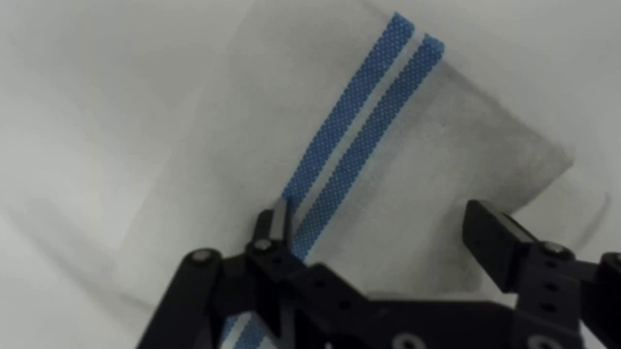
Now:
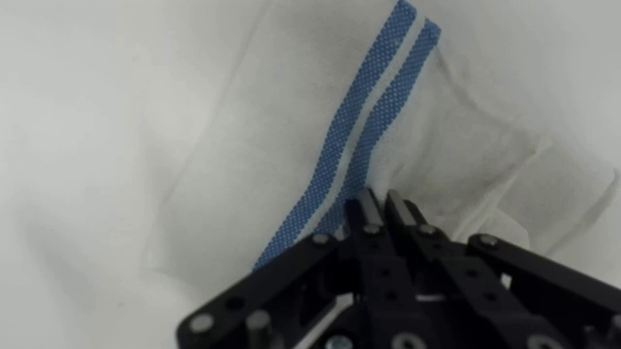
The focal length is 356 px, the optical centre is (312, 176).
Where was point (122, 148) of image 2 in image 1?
out of view
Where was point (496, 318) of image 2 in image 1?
on the gripper
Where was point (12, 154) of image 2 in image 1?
out of view
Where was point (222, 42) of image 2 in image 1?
hidden
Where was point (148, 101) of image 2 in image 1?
out of view
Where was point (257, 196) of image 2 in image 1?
out of view
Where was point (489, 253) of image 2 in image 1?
on the gripper
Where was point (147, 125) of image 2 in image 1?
out of view
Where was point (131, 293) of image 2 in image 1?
out of view
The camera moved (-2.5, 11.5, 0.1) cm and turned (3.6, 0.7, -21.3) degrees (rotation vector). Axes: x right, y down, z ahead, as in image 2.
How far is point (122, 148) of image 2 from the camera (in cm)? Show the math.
In image 1: out of view, so can't triangulate
Estimated depth ≈ 18.8 cm
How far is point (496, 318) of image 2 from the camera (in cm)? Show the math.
In image 1: it moves with the camera, so can't triangulate
Estimated depth ≈ 8.0 cm
